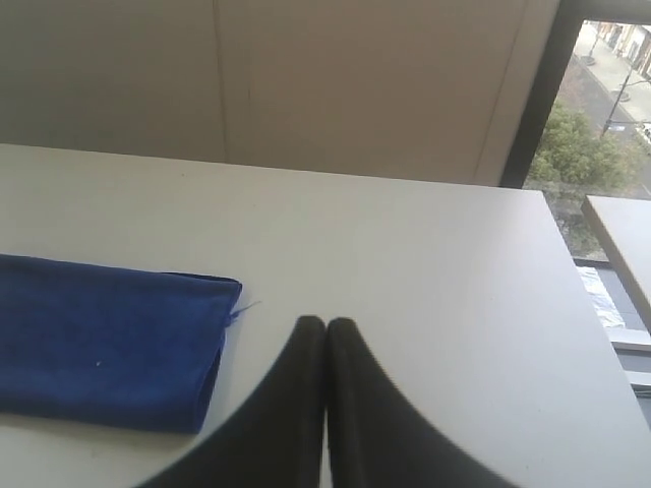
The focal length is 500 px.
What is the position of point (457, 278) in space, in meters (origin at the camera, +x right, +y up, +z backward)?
(0.150, -0.062, -0.566)

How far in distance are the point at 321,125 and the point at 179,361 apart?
572mm

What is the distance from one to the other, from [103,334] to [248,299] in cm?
13.9

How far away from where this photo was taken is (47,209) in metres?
0.624

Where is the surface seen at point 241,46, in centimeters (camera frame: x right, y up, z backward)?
(-13.6, 29.1, -82.8)

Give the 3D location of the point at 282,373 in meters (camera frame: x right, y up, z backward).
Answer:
(-0.007, -0.027, -0.089)

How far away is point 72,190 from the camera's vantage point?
2.154 feet

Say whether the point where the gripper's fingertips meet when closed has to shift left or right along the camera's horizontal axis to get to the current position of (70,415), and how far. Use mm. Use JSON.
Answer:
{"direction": "left", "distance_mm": 206}

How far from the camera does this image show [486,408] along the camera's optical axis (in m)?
0.440

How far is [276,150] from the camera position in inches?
37.12

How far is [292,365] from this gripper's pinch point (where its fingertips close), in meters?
0.030

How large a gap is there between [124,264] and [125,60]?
439 mm

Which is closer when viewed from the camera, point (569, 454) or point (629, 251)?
point (569, 454)

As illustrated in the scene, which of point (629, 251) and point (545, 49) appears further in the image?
point (545, 49)

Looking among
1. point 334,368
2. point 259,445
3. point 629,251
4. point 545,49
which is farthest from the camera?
point 545,49

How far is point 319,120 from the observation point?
0.908 metres

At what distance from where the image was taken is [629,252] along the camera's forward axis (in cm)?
64.4

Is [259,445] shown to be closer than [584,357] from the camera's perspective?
Yes

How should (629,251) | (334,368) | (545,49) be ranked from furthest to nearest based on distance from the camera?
(545,49)
(629,251)
(334,368)

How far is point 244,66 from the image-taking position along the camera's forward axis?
0.847 meters

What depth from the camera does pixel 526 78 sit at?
34.63 inches

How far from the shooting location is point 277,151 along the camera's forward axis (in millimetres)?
944

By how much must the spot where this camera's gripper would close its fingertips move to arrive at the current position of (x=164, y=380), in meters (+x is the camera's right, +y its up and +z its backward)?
(-0.137, -0.099, -0.305)

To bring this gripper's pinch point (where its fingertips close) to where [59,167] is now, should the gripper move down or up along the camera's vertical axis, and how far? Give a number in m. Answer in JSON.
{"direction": "up", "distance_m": 0.111}

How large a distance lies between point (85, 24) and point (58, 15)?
0.042 meters

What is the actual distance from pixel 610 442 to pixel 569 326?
0.125m

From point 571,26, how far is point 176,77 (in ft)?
2.169
